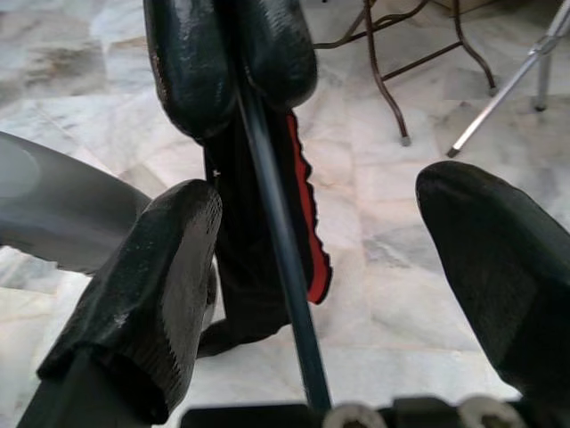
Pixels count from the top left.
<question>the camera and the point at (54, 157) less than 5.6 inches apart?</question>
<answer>no</answer>
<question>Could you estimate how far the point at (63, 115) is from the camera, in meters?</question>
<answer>1.090 meters</answer>
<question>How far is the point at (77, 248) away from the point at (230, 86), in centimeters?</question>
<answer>25.6 centimeters</answer>
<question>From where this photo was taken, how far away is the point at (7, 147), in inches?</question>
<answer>9.5 inches</answer>
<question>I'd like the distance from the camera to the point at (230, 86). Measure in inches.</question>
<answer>3.5 inches</answer>
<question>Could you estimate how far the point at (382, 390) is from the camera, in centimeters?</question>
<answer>70.4 centimeters</answer>
